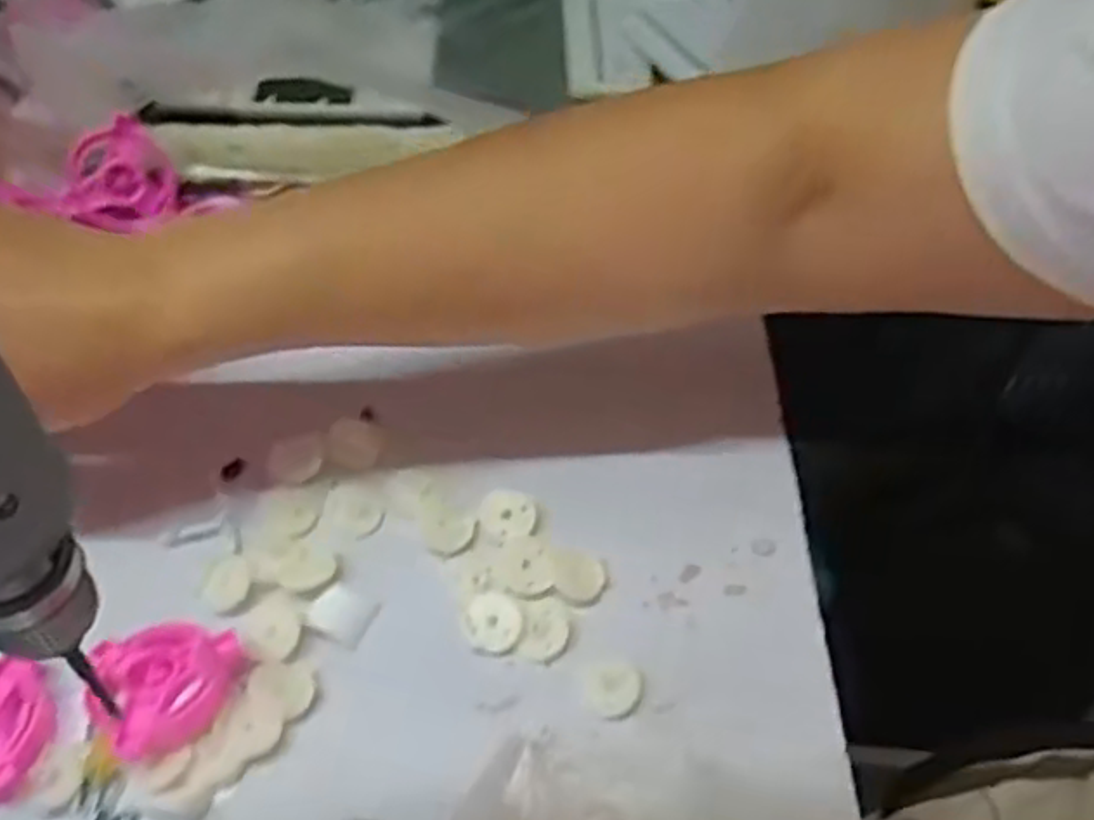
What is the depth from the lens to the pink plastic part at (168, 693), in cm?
35.4
